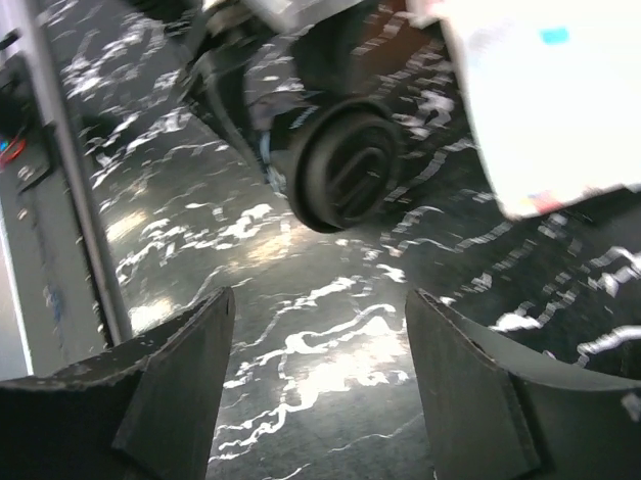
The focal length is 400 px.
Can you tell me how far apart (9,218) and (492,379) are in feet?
2.121

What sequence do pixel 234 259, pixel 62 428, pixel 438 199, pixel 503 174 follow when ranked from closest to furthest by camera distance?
pixel 62 428
pixel 503 174
pixel 438 199
pixel 234 259

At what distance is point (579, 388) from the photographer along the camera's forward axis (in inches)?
2.17

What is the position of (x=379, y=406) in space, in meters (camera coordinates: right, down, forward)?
(0.050, 0.140, 0.332)

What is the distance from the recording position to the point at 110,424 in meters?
0.062

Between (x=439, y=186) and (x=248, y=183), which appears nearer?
(x=439, y=186)

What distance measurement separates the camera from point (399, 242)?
0.344 m

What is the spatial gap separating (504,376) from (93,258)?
0.508 metres

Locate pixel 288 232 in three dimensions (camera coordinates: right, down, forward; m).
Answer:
(-0.030, -0.007, 0.384)

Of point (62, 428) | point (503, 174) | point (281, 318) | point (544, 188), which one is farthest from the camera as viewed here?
point (281, 318)

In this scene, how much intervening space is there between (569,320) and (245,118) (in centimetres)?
26.8

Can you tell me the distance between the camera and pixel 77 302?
47.3cm

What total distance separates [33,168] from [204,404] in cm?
56.0

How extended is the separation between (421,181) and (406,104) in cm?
7.2

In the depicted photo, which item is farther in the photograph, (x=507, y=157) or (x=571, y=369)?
(x=507, y=157)

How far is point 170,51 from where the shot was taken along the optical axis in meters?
0.471

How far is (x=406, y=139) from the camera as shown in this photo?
35.3 centimetres

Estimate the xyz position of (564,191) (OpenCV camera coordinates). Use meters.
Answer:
(0.169, -0.034, 0.274)

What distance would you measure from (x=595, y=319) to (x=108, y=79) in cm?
57.6

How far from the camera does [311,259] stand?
372 mm

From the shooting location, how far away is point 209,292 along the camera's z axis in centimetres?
40.9

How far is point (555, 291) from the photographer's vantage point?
0.971 feet
